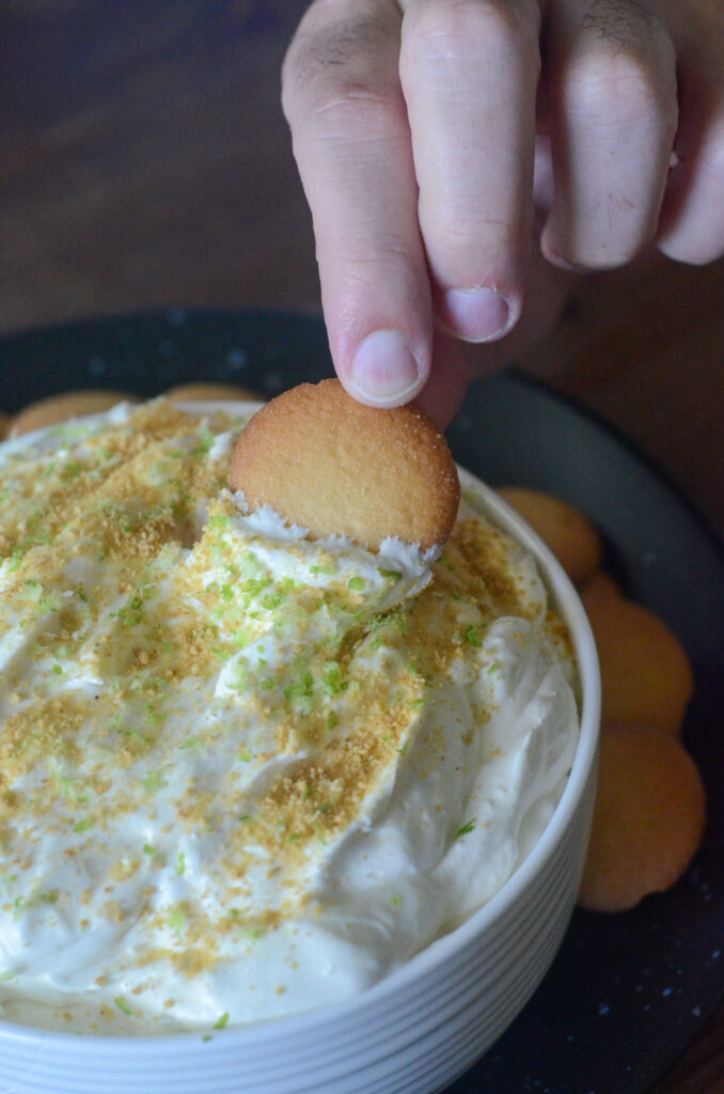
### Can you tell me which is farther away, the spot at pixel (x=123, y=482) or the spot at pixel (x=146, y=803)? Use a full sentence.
Measured from the camera, the farther of the spot at pixel (x=123, y=482) and the spot at pixel (x=146, y=803) is the spot at pixel (x=123, y=482).

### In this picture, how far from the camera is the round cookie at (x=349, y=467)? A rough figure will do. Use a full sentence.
In camera coordinates, the round cookie at (x=349, y=467) has a depth of 281 millimeters.

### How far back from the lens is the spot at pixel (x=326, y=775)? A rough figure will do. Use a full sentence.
The spot at pixel (x=326, y=775) is at a depth of 263 millimeters.

